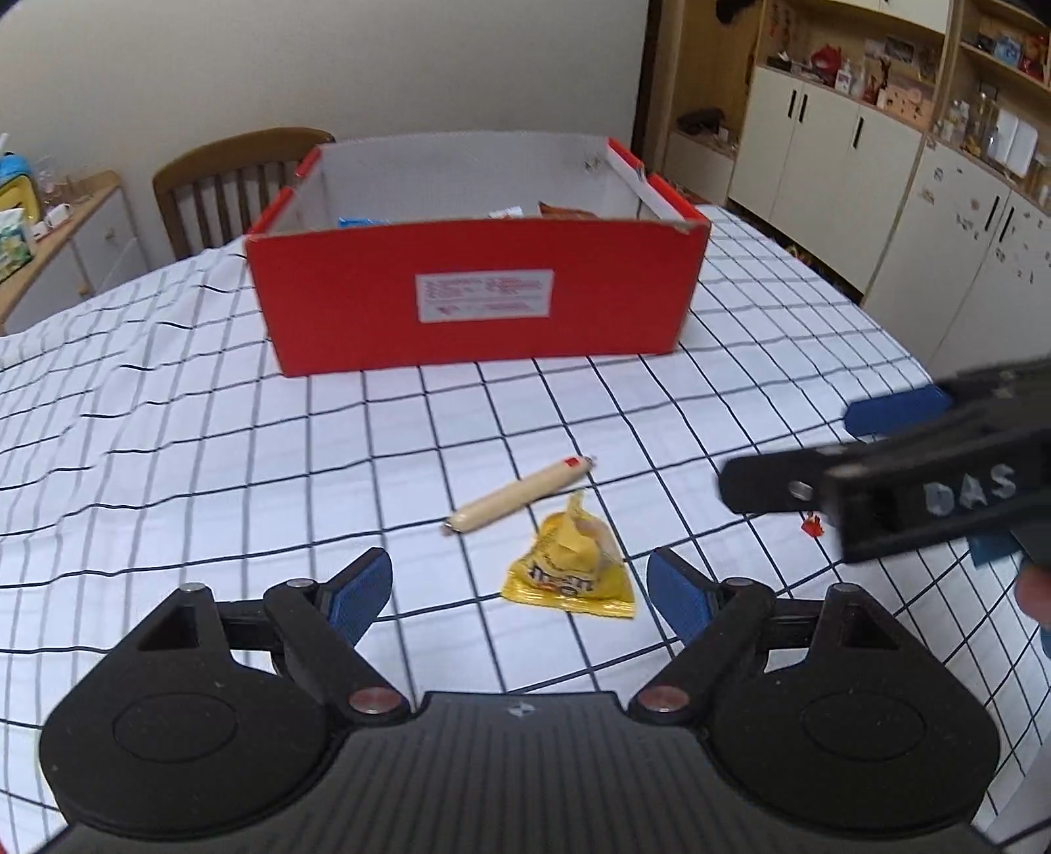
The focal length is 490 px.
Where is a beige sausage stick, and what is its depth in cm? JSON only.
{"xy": [519, 501], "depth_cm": 25.2}
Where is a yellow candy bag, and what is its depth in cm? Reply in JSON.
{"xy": [570, 570], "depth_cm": 19.7}
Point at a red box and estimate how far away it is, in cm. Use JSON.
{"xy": [473, 299], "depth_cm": 29.0}
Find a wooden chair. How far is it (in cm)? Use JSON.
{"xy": [237, 178], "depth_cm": 85.7}
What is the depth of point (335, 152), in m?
0.38
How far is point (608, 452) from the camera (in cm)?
28.4
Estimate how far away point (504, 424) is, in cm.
29.5
